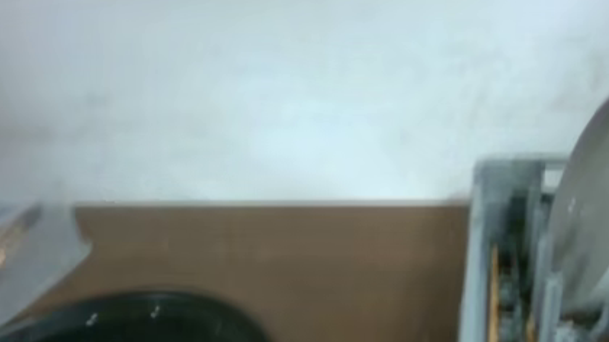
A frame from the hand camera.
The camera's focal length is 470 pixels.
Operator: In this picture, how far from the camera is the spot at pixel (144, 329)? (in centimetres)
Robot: 46.8 centimetres
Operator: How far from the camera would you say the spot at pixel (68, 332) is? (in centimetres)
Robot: 48.2 centimetres
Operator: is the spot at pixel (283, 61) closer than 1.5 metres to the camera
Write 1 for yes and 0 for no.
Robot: 1
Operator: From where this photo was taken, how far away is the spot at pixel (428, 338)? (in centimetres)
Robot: 39.8 centimetres
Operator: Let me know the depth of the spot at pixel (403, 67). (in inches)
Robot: 22.8 inches
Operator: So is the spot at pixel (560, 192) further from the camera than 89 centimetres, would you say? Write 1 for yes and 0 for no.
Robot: 0
